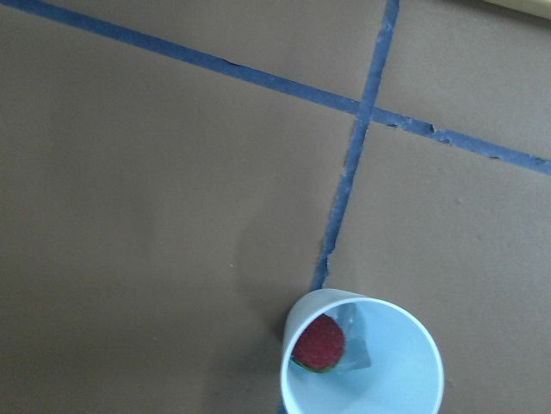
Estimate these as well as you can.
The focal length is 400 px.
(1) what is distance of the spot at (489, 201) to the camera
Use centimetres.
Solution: 28 centimetres
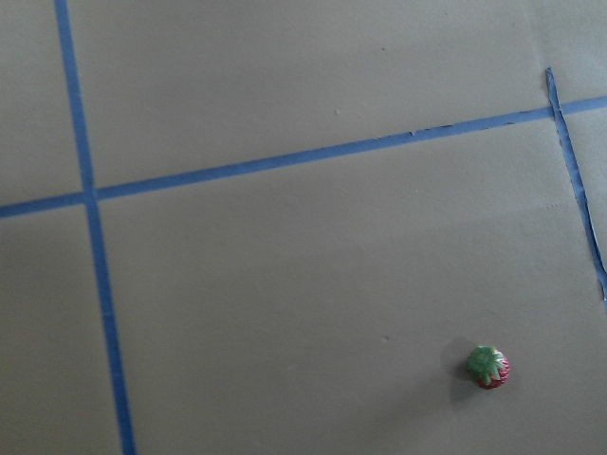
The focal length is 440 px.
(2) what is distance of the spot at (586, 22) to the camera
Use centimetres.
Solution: 41 centimetres
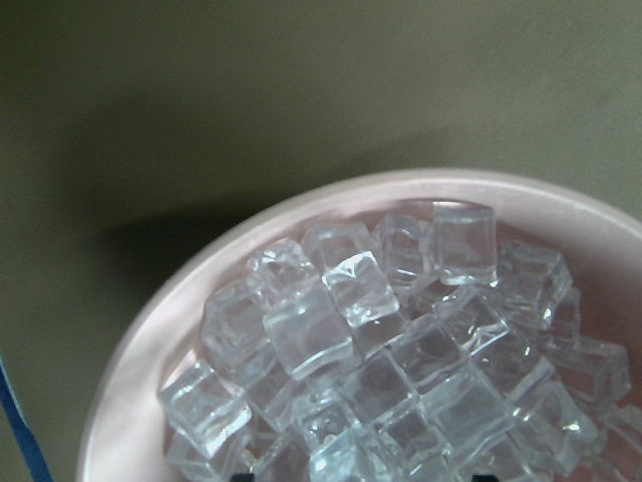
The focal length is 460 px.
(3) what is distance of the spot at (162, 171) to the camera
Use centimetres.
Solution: 21 centimetres
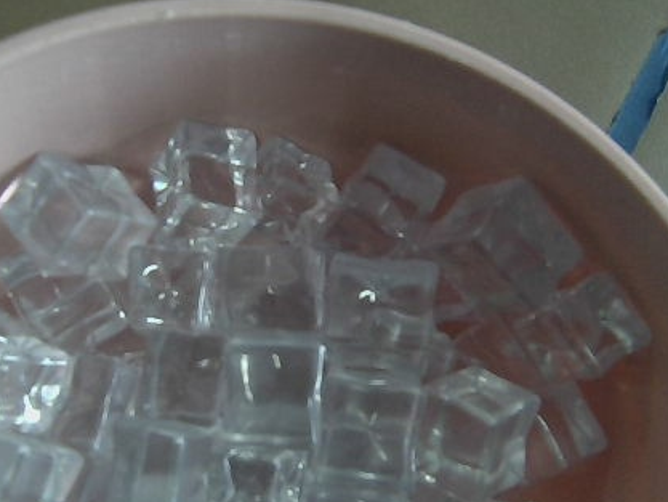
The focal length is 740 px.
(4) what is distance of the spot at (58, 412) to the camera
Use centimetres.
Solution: 16 centimetres
